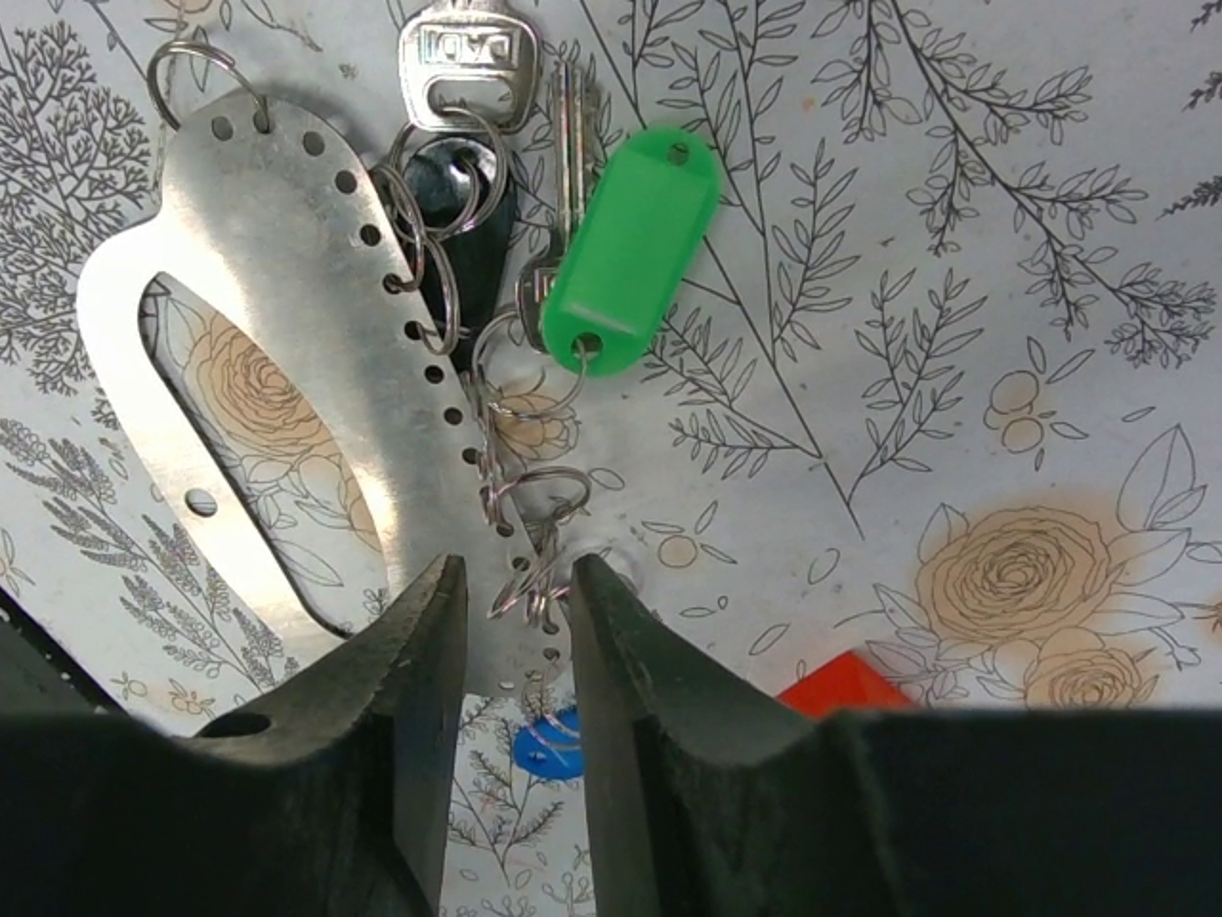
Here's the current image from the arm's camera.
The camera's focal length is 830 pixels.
Do you know how wide the green-tagged key located at (631,251) is?
=> about 2.2 centimetres
Using depth, how far is the green-tagged key located at (631,251) from the blue tag located at (547,747)?
=> about 14.0 centimetres
I'd like the real length of the green-tagged key located at (631,251), please.
=> about 4.8 centimetres
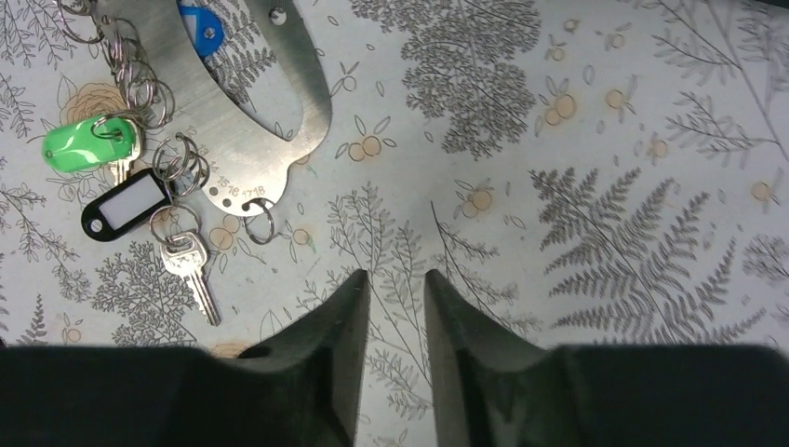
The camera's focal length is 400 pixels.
Do you know how wide the white label located at (126,208) is?
=> about 1.5 centimetres
Using depth, how far is the blue tag located at (200,22) from the bare key located at (190,270)?
=> about 12.3 centimetres
I'd like the real length of the white label located at (126,208), please.
=> about 3.1 centimetres
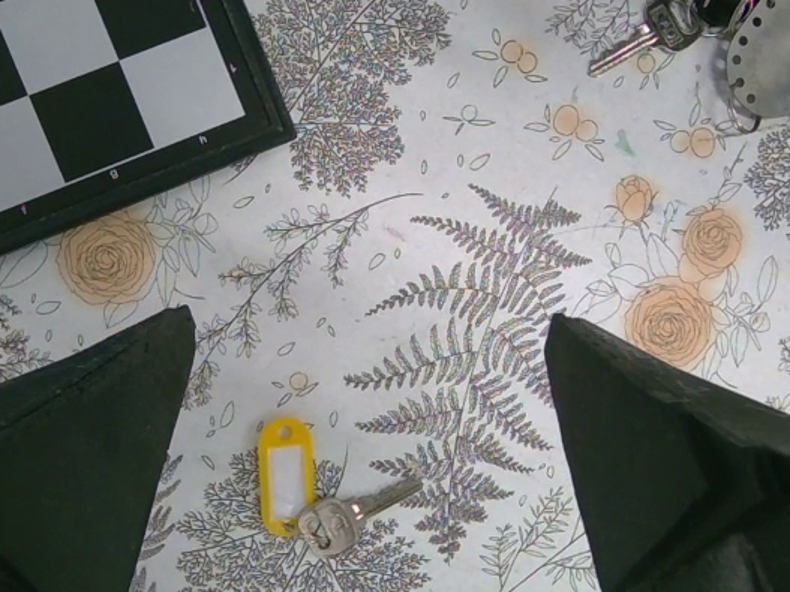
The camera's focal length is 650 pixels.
Do you know how wide the yellow-tagged key located at (285,474) is?
=> about 2.2 centimetres
I'd like the real length of the yellow-tagged key located at (285,474), please.
=> about 4.8 centimetres
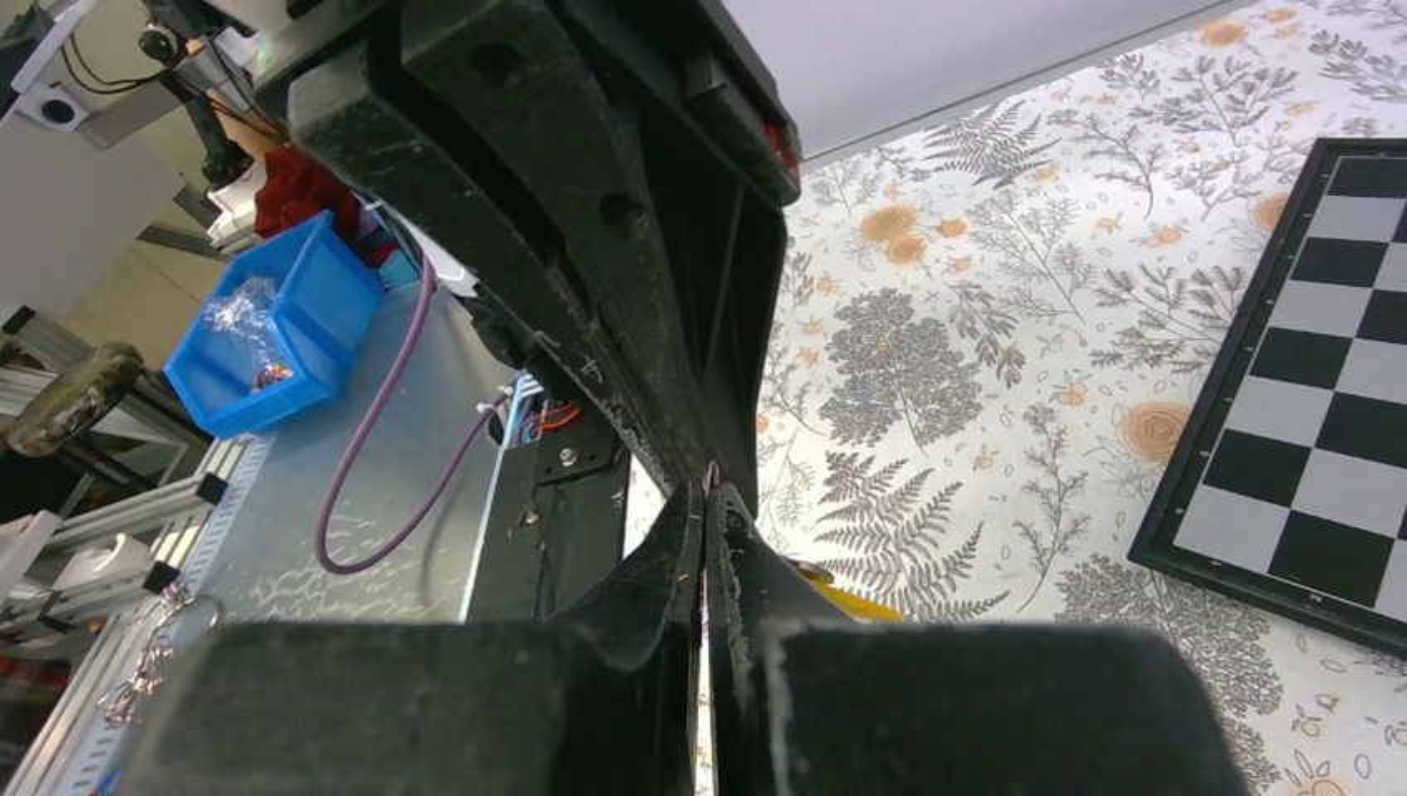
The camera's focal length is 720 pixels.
Do you know how wide the blue bin located at (281,319) is?
=> about 25.3 centimetres
